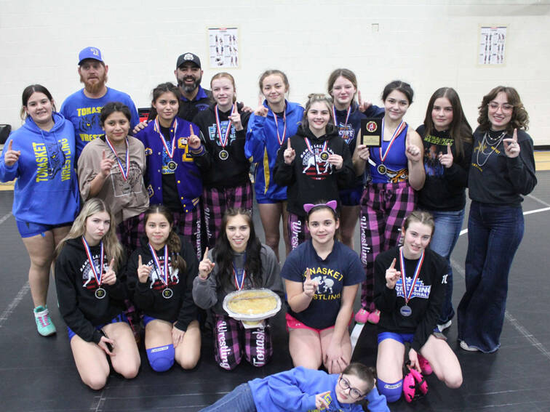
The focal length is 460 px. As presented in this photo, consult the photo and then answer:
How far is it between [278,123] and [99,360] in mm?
2107

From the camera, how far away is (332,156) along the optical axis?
3.27 m

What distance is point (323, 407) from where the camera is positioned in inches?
95.7

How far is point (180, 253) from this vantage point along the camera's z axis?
3.29 m

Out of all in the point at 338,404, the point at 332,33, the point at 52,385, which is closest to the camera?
the point at 338,404

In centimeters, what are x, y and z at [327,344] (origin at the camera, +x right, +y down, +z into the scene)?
(35, 91, 306)

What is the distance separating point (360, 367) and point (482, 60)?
7638 millimetres

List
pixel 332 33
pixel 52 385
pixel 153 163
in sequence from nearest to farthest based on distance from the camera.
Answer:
pixel 52 385 → pixel 153 163 → pixel 332 33

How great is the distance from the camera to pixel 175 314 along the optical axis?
3.29 m

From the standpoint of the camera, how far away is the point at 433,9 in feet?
26.3

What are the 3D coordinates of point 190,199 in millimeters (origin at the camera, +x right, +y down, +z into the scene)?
(-669, -52, 3673)

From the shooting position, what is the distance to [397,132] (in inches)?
128

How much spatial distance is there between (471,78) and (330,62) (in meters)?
2.62

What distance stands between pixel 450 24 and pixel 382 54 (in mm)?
1279

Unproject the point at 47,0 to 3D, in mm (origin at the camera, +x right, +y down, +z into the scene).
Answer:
(-3711, -3360, 7503)

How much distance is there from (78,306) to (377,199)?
86.9 inches

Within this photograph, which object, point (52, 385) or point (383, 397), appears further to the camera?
point (52, 385)

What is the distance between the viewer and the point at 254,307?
3080 millimetres

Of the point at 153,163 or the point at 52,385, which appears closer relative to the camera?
the point at 52,385

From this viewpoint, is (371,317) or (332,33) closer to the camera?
(371,317)

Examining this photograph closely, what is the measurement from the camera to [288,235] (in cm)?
386

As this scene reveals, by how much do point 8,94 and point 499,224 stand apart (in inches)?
321

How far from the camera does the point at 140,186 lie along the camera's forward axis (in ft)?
11.4
